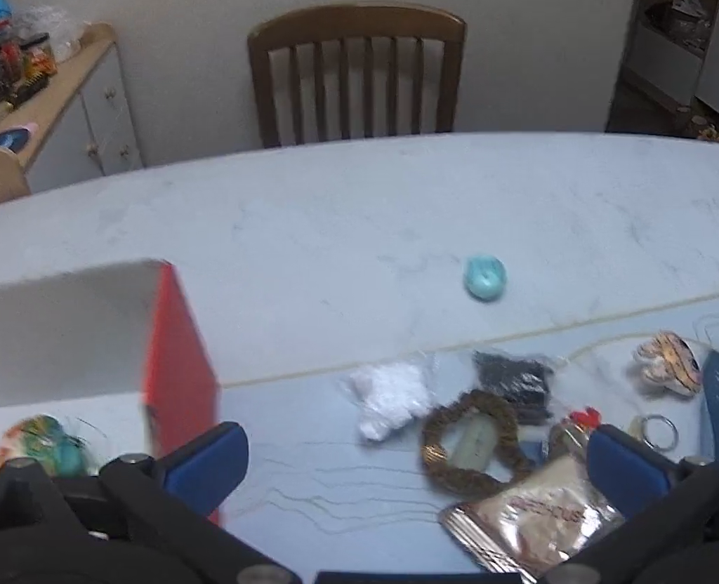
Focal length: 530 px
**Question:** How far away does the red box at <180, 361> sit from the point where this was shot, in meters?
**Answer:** 0.261 meters.

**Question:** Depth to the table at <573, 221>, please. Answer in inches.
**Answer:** 18.3 inches.

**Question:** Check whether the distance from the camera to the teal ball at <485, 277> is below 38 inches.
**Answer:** Yes.

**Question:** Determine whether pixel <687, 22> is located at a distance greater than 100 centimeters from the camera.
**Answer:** Yes.

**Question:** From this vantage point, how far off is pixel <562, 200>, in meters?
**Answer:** 0.490 meters.

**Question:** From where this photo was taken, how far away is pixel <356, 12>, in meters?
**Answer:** 0.949 meters.

